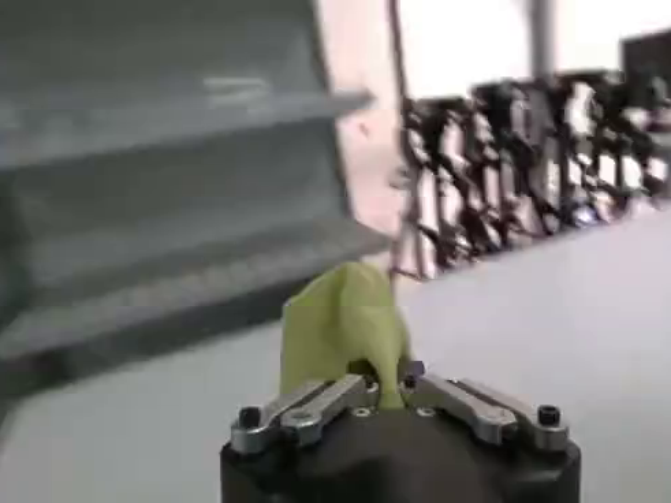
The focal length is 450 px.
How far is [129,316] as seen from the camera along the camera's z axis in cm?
105.0

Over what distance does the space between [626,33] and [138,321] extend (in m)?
2.33

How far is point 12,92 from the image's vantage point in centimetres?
117.5

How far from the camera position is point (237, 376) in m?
0.59

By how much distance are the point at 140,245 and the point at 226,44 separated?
62.4cm

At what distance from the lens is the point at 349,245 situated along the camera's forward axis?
131.2cm

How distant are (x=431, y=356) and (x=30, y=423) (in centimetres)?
50.0

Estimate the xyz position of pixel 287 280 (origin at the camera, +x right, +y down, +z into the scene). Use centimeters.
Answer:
(-11.8, 7.4, 113.5)

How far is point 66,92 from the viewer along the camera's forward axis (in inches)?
47.55

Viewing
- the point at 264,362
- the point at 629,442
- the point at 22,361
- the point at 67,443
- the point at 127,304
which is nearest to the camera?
the point at 629,442

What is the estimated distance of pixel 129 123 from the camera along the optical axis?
4.149 ft

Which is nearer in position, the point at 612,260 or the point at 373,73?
the point at 612,260

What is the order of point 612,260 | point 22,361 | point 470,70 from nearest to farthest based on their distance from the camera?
point 612,260
point 22,361
point 470,70

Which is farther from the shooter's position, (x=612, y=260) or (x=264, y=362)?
(x=612, y=260)

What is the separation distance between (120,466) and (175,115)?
1058 millimetres

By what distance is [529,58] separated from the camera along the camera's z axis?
1.88 metres

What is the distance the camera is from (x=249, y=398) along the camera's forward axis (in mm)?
536

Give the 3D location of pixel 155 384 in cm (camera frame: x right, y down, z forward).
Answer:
(-23.7, 17.6, 60.3)

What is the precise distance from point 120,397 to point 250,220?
862 millimetres

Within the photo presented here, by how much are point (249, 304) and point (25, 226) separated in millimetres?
619

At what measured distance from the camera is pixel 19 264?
1145 mm

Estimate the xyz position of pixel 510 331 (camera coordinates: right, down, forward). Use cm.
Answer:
(22.9, 10.5, 57.7)

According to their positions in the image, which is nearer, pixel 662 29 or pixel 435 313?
pixel 435 313
